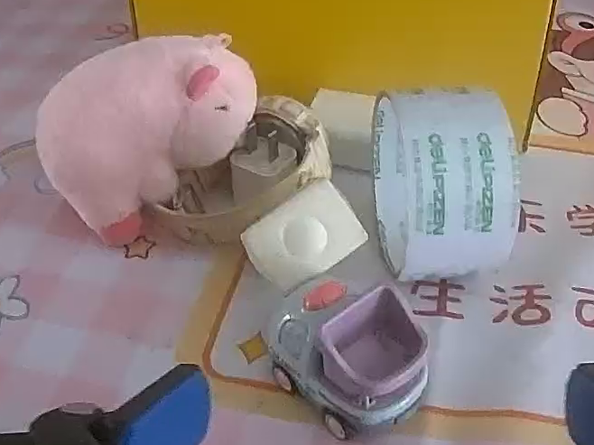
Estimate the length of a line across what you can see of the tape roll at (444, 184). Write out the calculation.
True span ≈ 7.6 cm
Opposite edges: (440, 88), (452, 277)
Apparent span = √((452 - 440)² + (277 - 88)²) = 189 px
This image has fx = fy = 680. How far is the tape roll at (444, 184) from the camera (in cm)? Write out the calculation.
Distance from the camera = focal length × true span / apparent span = 680 × 7.6 / 189 = 27.3 cm
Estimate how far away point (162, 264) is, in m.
0.300
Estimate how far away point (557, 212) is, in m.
0.345
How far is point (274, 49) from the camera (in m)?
0.367
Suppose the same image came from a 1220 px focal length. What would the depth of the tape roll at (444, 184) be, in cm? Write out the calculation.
Distance from the camera = focal length × true span / apparent span = 1220 × 7.6 / 189 = 49.1 cm
